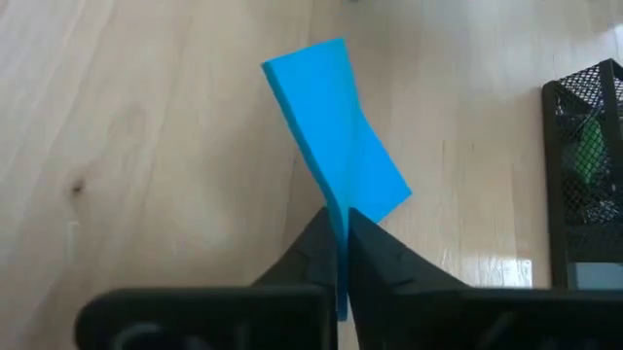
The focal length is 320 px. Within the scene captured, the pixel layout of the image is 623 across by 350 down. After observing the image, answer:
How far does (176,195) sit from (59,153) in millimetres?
33

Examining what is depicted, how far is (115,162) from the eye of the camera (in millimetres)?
92

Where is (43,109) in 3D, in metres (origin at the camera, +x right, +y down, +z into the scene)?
(-0.074, -0.018, 0.087)

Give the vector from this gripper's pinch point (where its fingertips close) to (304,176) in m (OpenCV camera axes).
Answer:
(-0.013, -0.018, 0.012)

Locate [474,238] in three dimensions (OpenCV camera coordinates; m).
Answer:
(0.084, 0.033, 0.161)

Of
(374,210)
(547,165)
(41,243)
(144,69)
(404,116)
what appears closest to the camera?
(41,243)

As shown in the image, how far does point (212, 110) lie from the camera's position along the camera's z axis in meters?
0.109

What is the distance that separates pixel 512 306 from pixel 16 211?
10.8 cm

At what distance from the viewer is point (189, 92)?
4.21 inches

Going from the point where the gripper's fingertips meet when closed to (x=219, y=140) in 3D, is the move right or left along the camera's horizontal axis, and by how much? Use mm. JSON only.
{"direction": "left", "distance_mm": 42}

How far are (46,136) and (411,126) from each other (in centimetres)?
14.2

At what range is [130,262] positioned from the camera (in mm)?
89

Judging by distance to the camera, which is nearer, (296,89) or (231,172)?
(296,89)

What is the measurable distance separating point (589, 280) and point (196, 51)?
0.235 meters

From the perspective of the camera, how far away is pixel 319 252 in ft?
0.240

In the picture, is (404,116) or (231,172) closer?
(231,172)

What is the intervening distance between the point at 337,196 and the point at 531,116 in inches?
7.69

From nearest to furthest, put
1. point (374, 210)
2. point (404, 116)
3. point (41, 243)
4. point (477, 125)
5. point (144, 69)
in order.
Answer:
1. point (41, 243)
2. point (144, 69)
3. point (374, 210)
4. point (404, 116)
5. point (477, 125)

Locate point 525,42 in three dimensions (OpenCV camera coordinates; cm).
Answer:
(16.2, -10.0, 23.4)

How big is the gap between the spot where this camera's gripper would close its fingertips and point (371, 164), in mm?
33

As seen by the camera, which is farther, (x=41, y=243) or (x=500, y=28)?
(x=500, y=28)

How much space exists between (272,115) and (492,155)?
13.7 centimetres

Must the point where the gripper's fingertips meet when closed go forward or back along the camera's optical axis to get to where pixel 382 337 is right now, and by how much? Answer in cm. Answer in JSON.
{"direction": "back", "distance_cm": 4.7}

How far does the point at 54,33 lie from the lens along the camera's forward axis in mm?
92

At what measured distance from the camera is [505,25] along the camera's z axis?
0.739ft

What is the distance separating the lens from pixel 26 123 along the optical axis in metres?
0.084

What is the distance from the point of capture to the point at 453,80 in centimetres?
18.1
